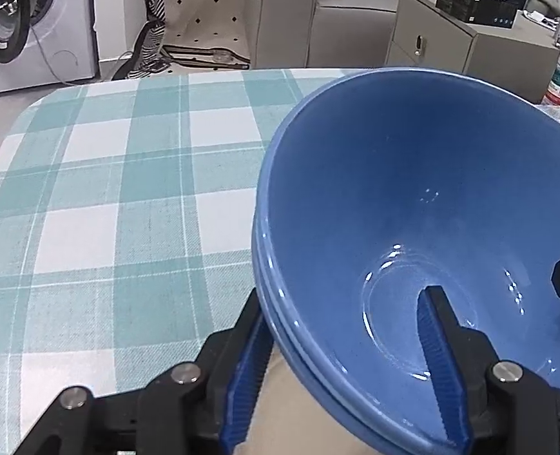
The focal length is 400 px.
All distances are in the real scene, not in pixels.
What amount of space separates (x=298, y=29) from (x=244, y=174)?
41.57 inches

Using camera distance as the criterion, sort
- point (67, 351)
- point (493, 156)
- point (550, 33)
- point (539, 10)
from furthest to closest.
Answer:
1. point (539, 10)
2. point (550, 33)
3. point (67, 351)
4. point (493, 156)

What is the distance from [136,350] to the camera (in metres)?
0.25

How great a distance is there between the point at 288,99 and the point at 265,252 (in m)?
0.42

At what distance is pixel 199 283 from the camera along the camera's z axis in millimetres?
291

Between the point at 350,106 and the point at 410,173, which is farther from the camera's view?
the point at 410,173

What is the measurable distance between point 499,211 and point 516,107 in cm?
5.5

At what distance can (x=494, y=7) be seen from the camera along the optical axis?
71.4 cm

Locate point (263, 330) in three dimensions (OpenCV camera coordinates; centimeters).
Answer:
(-0.5, 2.7, 10.4)

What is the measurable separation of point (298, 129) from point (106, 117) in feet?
1.29

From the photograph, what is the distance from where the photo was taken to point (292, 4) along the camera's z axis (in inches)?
45.60

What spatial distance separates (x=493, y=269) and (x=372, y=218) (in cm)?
7.1

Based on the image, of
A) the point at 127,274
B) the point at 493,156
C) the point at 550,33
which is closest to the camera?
the point at 493,156

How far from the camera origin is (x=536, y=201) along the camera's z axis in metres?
0.17

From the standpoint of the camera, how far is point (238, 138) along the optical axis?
0.42 meters

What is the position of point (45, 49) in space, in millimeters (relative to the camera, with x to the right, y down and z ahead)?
(-978, -667, 1269)

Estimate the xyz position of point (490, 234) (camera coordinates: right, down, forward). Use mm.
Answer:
(108, 5, 185)

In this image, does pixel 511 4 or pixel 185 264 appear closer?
pixel 185 264

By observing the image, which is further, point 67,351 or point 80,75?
point 80,75

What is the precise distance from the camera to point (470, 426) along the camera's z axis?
6.5cm

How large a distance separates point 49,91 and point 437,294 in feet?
5.67

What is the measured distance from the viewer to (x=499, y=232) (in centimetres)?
18.2

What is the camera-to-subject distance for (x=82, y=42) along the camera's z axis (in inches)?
51.47
